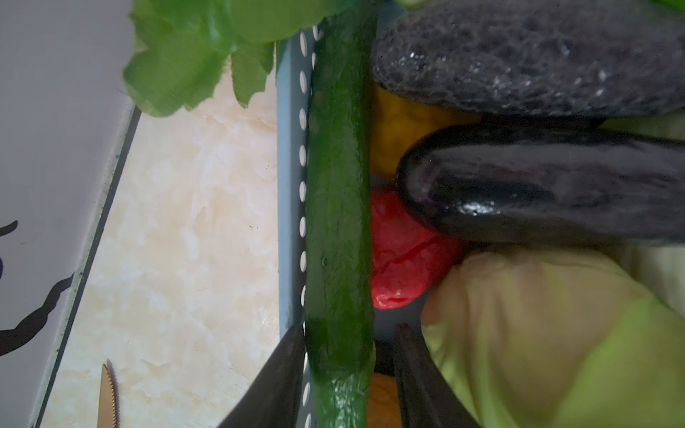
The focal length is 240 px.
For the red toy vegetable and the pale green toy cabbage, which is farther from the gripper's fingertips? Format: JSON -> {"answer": "pale green toy cabbage"}
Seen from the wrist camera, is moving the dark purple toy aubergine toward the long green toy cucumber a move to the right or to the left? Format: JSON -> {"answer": "left"}
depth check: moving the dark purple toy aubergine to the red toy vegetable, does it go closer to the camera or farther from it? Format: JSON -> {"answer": "farther"}
